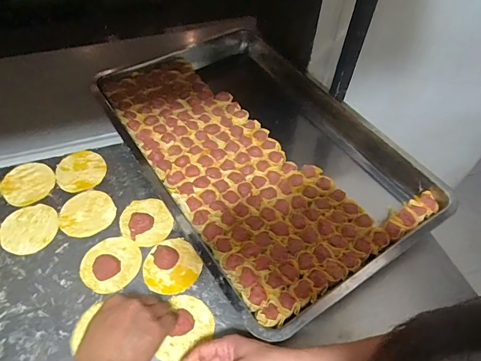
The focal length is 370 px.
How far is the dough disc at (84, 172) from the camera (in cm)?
64.2
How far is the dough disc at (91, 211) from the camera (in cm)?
59.2
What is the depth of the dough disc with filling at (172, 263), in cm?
54.0
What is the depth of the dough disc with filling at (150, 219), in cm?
58.1
